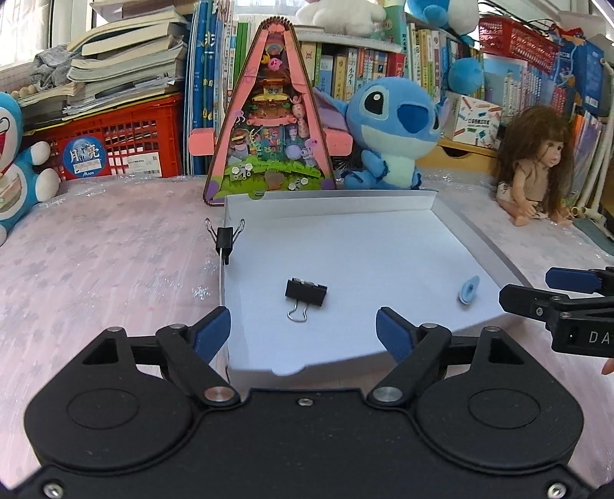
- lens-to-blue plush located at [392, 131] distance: 34.9 centimetres
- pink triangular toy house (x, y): [271, 115]
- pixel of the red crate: [115, 146]
